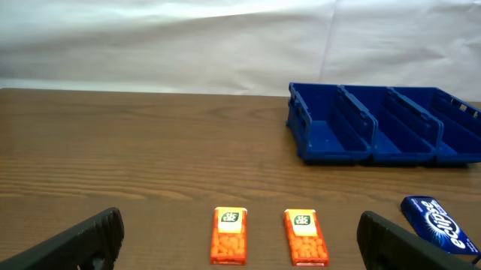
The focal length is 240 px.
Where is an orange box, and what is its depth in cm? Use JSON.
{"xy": [310, 254], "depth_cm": 24.9}
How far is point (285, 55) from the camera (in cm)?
56.3
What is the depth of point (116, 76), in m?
0.602
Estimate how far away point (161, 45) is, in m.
0.560
